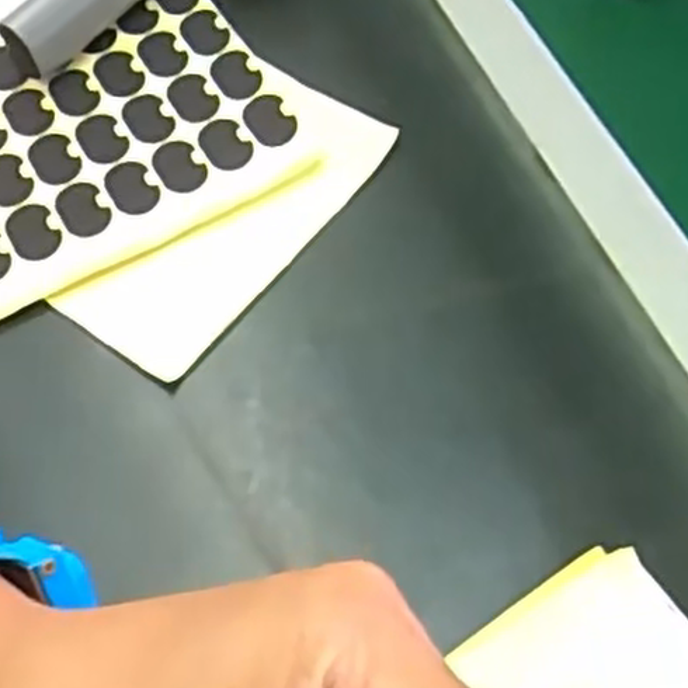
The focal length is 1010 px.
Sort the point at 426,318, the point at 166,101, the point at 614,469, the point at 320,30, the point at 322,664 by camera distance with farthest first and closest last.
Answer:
the point at 320,30
the point at 166,101
the point at 426,318
the point at 614,469
the point at 322,664

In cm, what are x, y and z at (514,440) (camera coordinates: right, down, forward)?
(6.3, 3.5, 37.5)

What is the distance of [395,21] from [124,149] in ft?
0.485

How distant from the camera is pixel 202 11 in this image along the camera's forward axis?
474 millimetres

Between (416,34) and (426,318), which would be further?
(416,34)

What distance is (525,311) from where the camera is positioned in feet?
1.306

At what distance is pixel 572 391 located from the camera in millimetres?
379

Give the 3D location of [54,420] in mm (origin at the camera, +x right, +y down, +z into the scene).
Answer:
(-111, 29, 390)

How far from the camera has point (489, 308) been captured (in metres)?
0.401

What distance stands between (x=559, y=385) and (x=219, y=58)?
21.4cm

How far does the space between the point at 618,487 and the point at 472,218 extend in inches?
5.06

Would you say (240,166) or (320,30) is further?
(320,30)

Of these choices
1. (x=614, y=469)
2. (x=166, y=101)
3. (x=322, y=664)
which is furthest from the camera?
(x=166, y=101)

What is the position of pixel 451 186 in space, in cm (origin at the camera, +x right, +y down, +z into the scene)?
(4.6, -6.8, 43.0)

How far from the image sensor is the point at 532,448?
371mm

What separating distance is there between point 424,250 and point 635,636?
171 mm

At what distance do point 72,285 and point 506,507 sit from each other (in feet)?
0.625

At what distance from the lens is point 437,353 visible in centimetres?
39.3

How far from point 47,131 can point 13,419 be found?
0.134 m

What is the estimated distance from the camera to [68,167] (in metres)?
0.435

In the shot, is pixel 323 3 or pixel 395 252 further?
pixel 323 3

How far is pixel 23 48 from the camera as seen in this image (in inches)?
17.48

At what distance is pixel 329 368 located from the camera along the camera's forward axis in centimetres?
38.9
